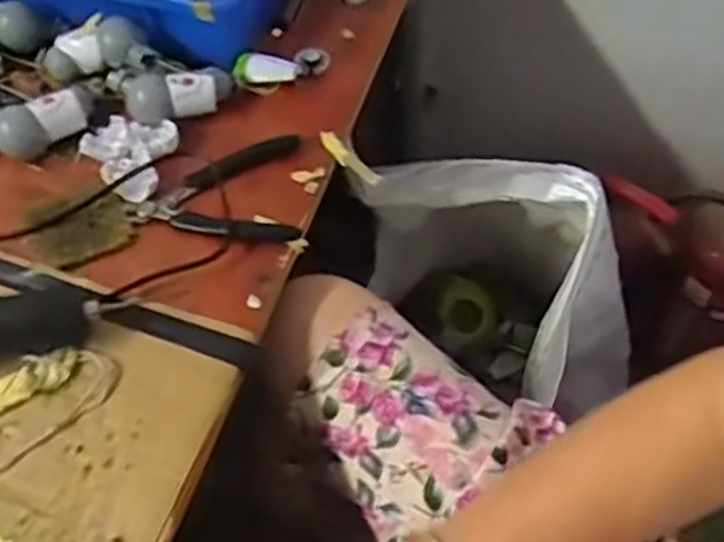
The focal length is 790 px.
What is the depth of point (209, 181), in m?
0.516
